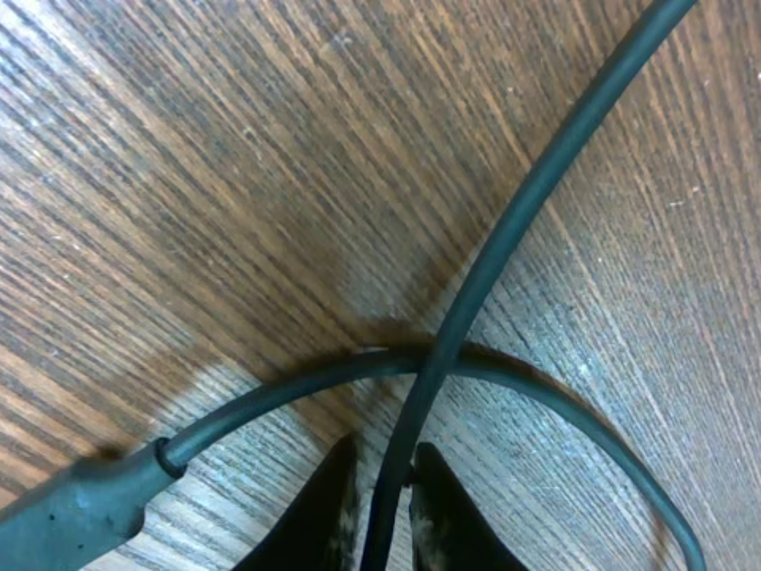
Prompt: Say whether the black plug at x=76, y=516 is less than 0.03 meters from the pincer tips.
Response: No

